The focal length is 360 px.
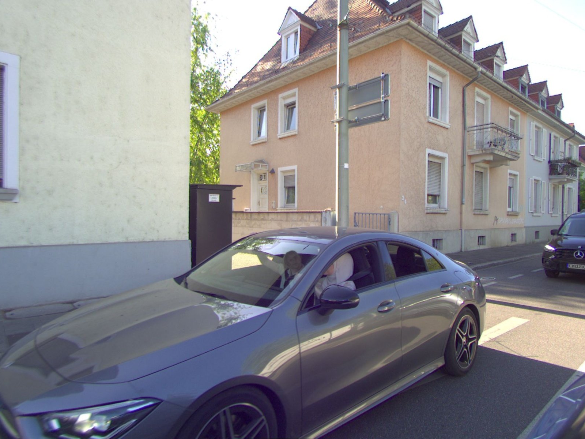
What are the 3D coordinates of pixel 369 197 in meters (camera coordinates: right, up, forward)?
(2.76, 0.77, 13.19)

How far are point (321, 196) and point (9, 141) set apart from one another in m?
11.1

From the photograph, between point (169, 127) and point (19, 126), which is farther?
point (169, 127)

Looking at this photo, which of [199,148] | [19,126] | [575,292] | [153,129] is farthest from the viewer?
[199,148]

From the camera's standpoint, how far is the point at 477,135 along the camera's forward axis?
16124mm

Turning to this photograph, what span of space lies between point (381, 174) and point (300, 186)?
4099 mm

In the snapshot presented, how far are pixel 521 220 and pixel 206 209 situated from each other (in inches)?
751

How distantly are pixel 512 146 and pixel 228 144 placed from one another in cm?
1382

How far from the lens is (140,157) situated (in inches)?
257

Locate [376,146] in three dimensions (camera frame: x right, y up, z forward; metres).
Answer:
(2.97, 2.46, 12.90)

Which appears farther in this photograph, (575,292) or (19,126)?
(575,292)

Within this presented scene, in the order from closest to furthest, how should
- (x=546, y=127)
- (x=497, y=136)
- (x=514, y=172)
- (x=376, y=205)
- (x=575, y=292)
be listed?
(x=575, y=292) → (x=376, y=205) → (x=497, y=136) → (x=514, y=172) → (x=546, y=127)

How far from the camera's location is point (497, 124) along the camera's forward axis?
15.0 m

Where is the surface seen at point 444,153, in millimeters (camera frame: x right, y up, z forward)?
(5870, 2459, 14222)

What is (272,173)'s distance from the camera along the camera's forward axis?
1725 centimetres

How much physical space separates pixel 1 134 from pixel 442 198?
13860 mm

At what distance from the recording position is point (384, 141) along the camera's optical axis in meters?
12.7

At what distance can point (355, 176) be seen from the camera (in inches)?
536

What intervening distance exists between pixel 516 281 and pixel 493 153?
842 centimetres

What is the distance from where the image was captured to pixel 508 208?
1885cm

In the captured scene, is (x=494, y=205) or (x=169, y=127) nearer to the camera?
(x=169, y=127)

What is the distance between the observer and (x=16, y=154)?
17.2 feet

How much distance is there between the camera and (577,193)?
28.3 m
